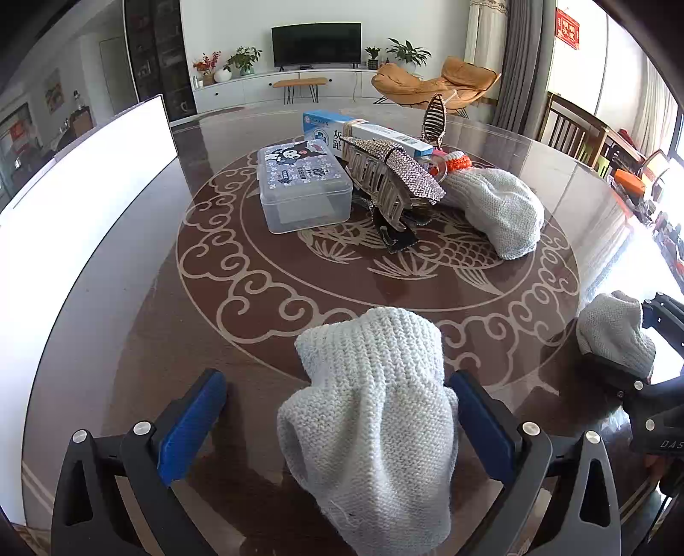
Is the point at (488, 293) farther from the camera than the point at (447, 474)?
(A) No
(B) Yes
B
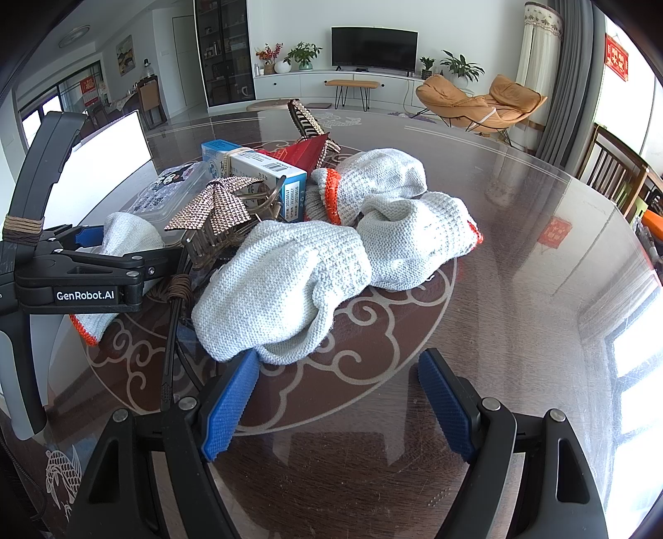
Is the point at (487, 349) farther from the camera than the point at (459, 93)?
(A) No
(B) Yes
A
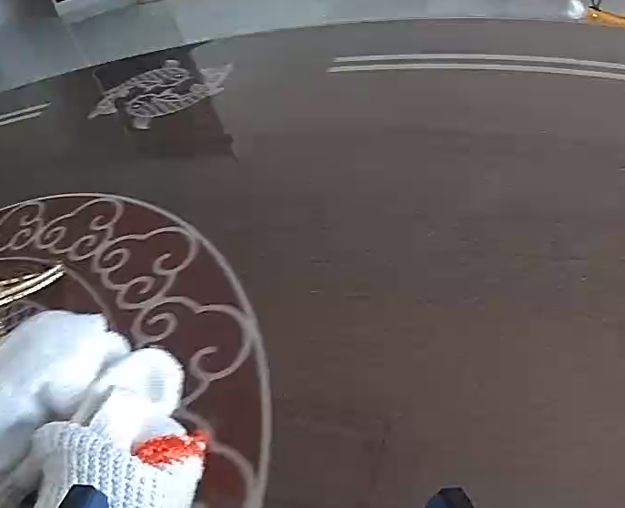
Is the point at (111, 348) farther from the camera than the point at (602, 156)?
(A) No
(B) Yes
A
